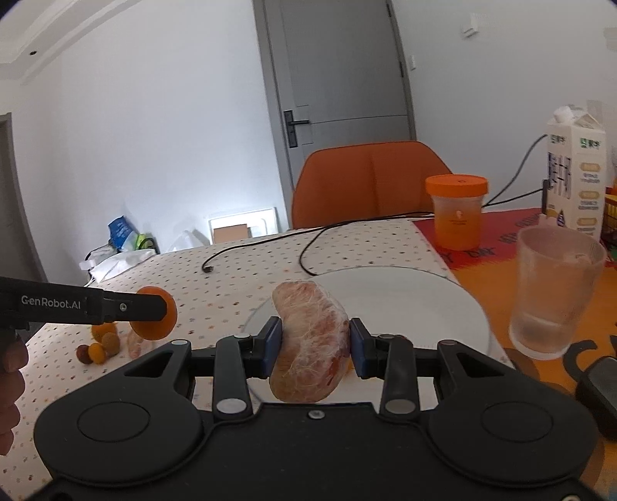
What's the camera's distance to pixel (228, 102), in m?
1.579
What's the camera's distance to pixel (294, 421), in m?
0.053
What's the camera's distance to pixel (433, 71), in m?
1.163
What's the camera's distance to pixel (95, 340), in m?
0.311
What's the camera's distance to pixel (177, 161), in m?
1.707
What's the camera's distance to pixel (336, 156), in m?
0.798
